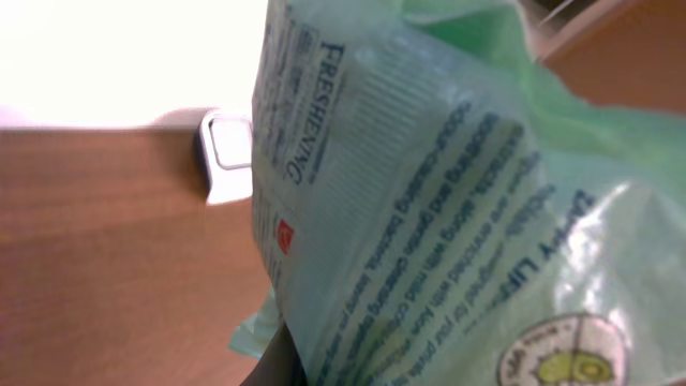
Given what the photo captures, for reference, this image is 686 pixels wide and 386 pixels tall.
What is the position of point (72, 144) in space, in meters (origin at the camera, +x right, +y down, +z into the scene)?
(-0.379, -0.069, 0.480)

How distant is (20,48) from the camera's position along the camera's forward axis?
0.358 metres

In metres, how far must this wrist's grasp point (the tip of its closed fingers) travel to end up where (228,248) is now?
0.494

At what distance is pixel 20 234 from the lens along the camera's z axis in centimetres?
40.7

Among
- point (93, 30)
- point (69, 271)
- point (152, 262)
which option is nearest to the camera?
point (93, 30)

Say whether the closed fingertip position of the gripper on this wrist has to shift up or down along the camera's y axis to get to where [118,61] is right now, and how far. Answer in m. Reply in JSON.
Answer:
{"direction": "up", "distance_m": 0.193}

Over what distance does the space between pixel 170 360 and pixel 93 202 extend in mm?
235

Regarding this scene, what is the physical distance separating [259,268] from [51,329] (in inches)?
10.45

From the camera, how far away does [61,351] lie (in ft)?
1.262

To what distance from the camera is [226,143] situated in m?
0.538

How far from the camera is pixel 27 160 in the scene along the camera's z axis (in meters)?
0.441

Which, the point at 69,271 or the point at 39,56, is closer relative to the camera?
the point at 39,56

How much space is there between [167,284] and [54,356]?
0.135 metres

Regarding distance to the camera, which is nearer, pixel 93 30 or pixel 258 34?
pixel 93 30

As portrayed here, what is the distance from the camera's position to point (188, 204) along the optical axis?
0.542 m

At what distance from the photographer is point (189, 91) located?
0.512 meters

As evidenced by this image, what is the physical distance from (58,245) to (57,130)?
166 mm

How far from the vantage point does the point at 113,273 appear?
17.51 inches

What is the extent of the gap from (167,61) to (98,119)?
14.9 centimetres

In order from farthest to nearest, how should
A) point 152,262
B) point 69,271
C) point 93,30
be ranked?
point 152,262 → point 69,271 → point 93,30

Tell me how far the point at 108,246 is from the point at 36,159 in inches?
5.71

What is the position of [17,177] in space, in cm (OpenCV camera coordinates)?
(-40.6, -2.0, 42.8)

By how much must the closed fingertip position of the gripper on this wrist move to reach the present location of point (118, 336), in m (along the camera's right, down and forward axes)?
(-0.275, 0.140, 0.326)

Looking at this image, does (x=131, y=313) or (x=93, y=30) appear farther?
(x=131, y=313)

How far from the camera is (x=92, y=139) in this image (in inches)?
19.63

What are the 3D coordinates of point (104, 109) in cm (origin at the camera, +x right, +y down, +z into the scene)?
(-33.4, -11.7, 48.0)
